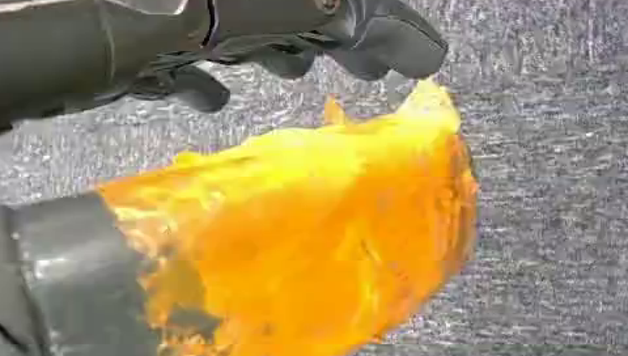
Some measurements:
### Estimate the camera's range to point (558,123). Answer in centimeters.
Approximately 62.8 centimeters.

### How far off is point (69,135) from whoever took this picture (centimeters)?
Approximately 109.4 centimeters.

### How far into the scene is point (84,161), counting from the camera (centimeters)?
Approximately 105.9 centimeters.

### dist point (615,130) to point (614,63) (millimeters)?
Approximately 73 millimeters.

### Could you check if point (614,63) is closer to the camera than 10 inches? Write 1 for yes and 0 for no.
0

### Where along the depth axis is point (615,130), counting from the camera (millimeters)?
Approximately 597 millimeters.

